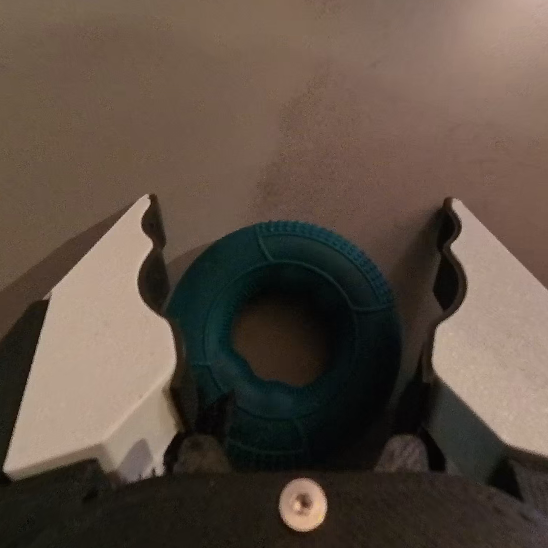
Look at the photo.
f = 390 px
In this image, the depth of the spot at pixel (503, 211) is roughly 14.1 cm.
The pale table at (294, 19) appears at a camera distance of 15.8 cm.
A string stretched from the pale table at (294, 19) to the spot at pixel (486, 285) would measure 13.8 cm.
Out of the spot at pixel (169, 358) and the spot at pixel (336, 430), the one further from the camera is the spot at pixel (336, 430).
